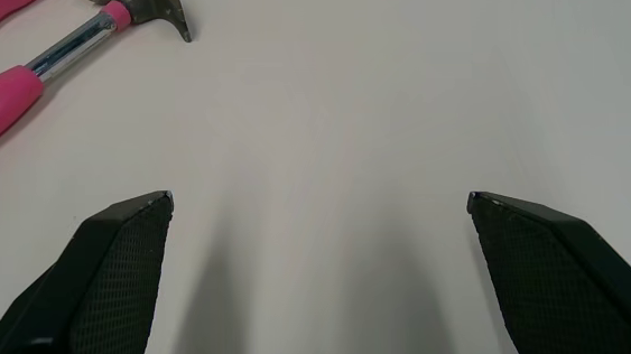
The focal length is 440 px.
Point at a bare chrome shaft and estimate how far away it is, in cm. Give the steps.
Position in the image: (99, 27)
Edges: (35, 74), (113, 19)
Size in pixels = sqrt((113 - 35)^2 + (74 - 19)^2) = 95 px
True size: about 4.1 cm
Depth = focal length * true size / size in pixels = 440 * 4.1 / 95 = 19.0 cm
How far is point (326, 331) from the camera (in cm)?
11.0
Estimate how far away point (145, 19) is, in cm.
20.4
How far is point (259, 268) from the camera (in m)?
0.12
